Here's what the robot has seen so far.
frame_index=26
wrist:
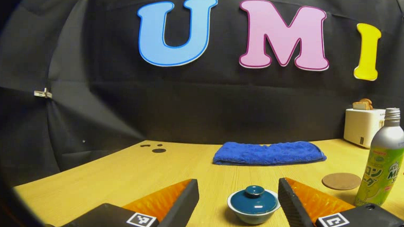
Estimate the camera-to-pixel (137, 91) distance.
Roughly 65.7 cm.
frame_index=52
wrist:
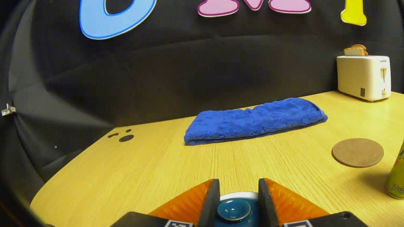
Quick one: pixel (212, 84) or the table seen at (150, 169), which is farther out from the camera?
Pixel (212, 84).
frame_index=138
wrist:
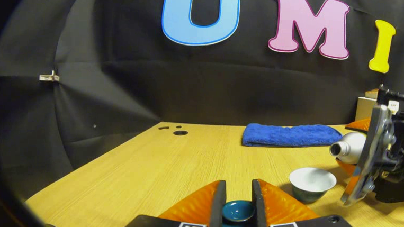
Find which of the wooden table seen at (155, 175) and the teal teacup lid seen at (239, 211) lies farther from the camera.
The wooden table.
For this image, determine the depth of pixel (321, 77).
Roughly 53.0 cm.
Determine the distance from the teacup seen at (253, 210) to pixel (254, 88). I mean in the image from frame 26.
Roughly 49.8 cm.
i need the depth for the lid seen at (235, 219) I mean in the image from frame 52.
Roughly 10.1 cm.
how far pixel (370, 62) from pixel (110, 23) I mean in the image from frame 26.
Roughly 125.3 cm.
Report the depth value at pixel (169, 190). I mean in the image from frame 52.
Roughly 24.4 cm.
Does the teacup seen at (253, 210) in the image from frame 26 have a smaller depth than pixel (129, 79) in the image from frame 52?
Yes.
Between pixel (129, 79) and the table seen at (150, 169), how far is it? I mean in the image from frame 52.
Roughly 33.2 cm.
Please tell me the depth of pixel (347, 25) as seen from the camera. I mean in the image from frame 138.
Roughly 41.0 cm.
